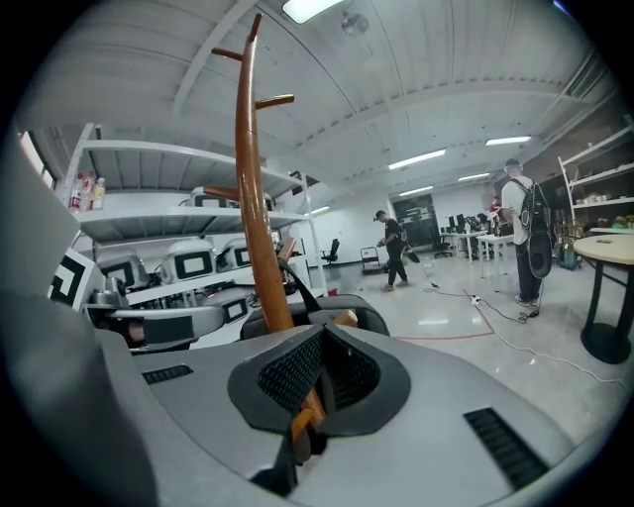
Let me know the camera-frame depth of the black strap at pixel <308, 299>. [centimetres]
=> 19.7 centimetres.
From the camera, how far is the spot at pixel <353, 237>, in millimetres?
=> 4857 millimetres.
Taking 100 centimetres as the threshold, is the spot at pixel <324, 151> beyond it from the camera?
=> Yes.
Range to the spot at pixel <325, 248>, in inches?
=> 213.1 inches.
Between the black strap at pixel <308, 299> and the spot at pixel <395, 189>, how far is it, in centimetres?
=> 542.8 centimetres.
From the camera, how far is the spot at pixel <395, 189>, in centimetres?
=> 450.3 centimetres.
